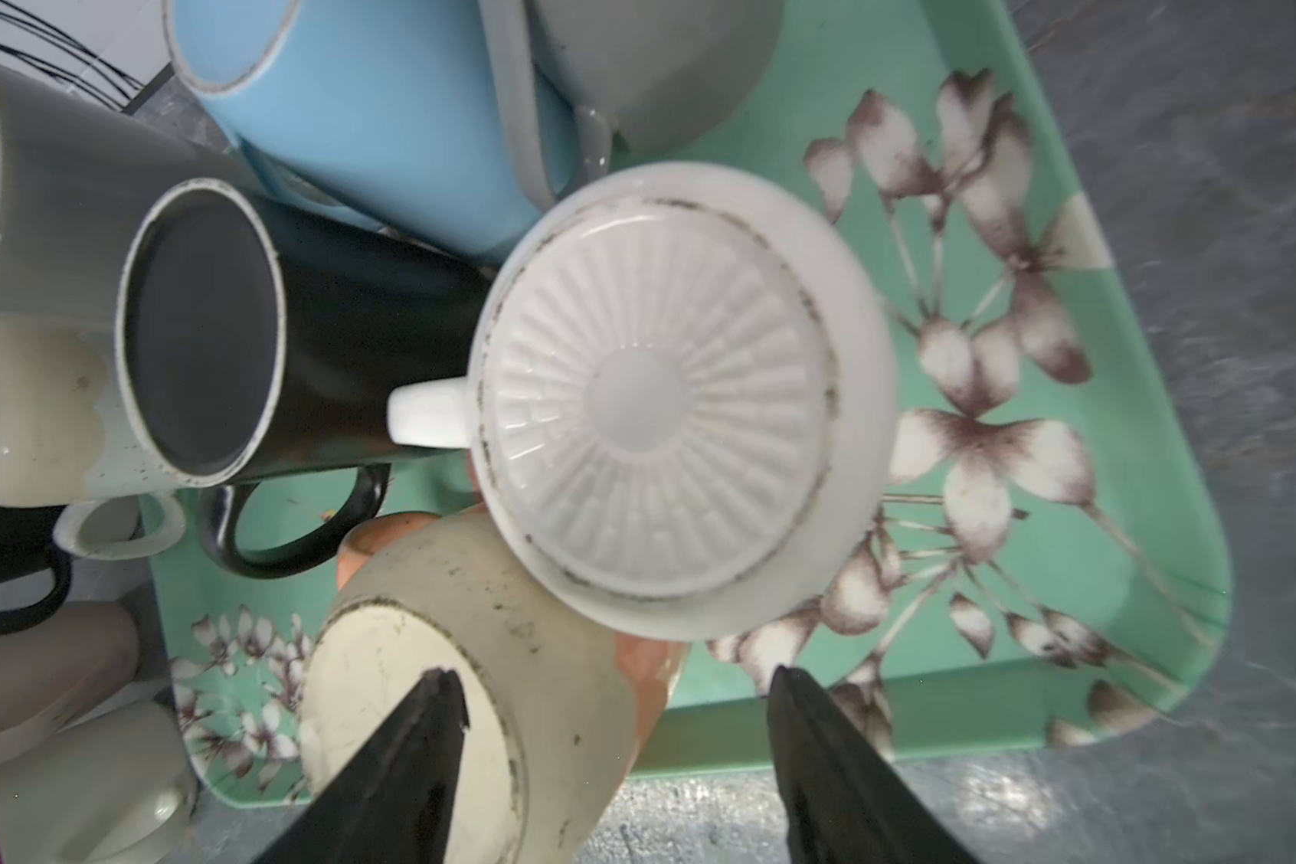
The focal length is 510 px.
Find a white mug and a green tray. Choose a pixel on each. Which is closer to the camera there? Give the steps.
White mug: pixel (661, 407), depth ≈ 9.7 cm
Green tray: pixel (1170, 662), depth ≈ 12.6 cm
Depths: 9.7 < 12.6
Closer to the camera: white mug
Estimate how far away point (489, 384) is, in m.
0.11
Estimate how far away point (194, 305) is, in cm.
14.2
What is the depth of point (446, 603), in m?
0.11
